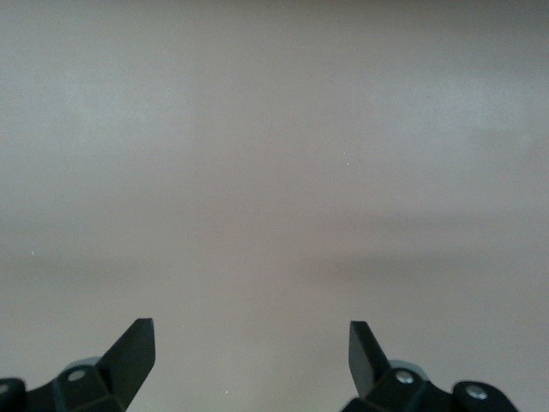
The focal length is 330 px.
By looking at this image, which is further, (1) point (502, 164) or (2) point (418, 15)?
(1) point (502, 164)

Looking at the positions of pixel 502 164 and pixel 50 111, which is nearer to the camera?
pixel 50 111

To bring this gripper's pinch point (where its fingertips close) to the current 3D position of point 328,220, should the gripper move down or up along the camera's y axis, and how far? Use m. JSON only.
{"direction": "up", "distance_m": 0.038}

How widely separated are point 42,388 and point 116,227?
495 mm

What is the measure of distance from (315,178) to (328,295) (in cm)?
21.3

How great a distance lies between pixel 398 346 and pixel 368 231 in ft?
0.772

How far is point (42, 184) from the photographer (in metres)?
0.540

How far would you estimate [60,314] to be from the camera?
0.581 m

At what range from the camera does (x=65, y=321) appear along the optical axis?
23.00 inches

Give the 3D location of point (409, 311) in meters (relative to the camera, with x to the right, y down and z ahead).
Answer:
(0.246, 0.192, 0.611)

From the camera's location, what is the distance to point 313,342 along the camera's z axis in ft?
2.016

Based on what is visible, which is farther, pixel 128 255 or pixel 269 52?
pixel 128 255

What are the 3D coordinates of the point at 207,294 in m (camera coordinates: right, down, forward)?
(-0.123, 0.155, 0.588)

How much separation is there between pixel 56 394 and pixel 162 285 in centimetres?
50.6

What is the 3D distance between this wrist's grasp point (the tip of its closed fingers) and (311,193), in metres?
0.415

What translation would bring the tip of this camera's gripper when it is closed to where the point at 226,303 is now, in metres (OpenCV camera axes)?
(-0.078, 0.112, 0.429)

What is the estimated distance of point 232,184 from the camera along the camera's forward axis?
55.5 centimetres

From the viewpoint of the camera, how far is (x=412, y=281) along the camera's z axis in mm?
601

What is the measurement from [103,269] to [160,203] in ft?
0.514

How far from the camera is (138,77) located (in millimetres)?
517

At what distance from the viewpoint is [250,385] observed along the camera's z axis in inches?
24.62

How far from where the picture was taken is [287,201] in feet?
1.851

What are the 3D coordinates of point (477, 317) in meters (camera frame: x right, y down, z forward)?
(0.378, 0.207, 0.620)

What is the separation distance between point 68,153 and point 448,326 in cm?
73.6

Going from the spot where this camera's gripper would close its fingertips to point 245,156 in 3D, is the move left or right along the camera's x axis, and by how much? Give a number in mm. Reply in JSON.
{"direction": "left", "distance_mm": 40}
